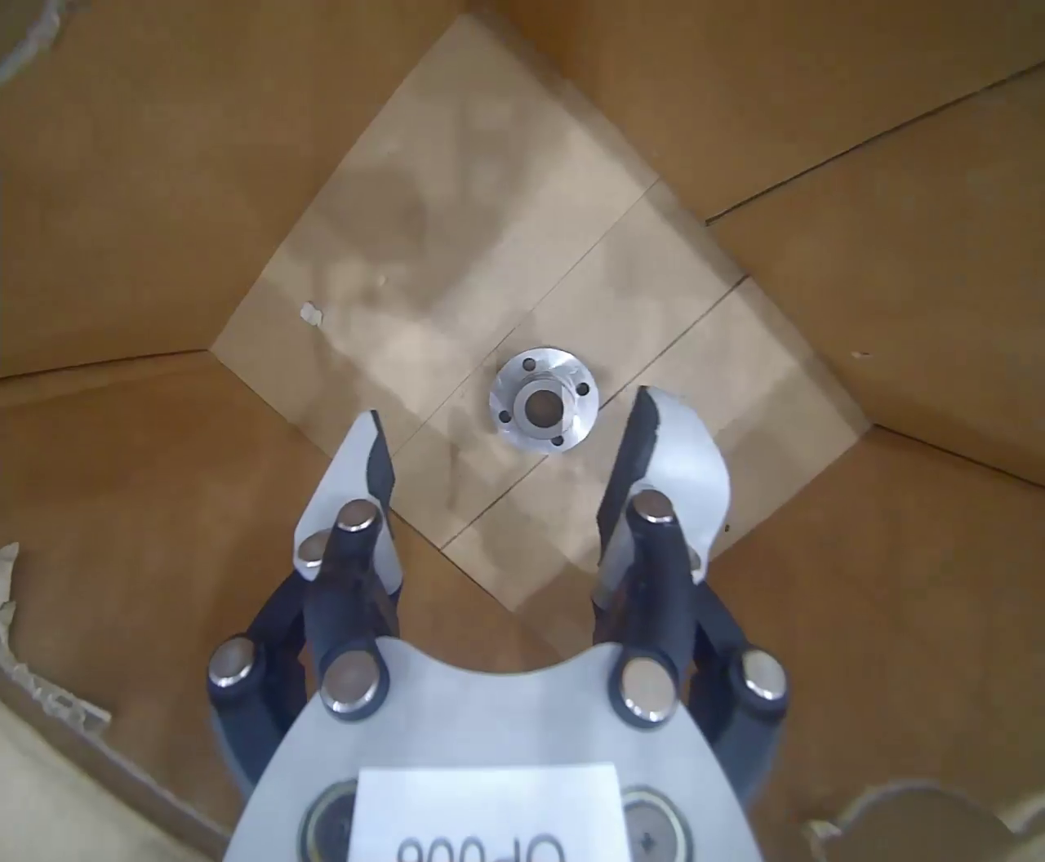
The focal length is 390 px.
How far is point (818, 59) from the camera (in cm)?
7.7
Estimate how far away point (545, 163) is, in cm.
17.4
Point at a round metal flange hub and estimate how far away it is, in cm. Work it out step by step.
Location: (542, 396)
Edges: (490, 391), (598, 408)
Apparent span = √((598 - 490)² + (408 - 391)²) = 109 px
Actual span ≈ 5.5 cm
Depth = focal length × actual span / apparent span = 390 × 5.5 / 109 = 19.7 cm
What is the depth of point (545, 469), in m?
0.22
